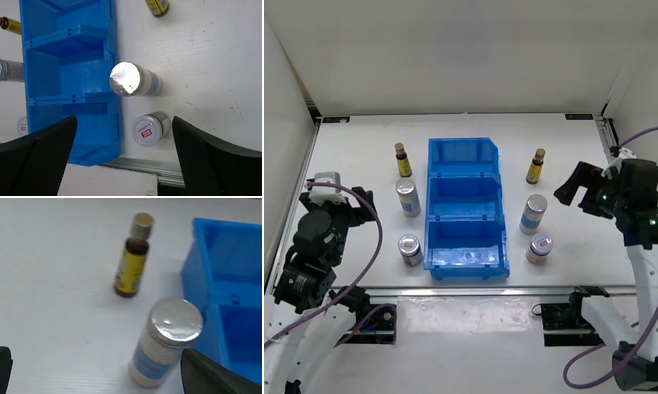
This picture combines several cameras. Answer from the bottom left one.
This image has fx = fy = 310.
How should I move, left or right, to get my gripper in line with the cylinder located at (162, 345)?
right

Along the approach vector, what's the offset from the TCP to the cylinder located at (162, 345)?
~0.108 metres

